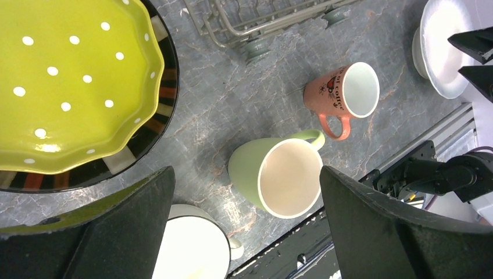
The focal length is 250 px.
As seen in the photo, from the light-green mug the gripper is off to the left.
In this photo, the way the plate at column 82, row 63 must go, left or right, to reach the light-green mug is right.
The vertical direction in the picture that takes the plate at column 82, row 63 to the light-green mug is down.
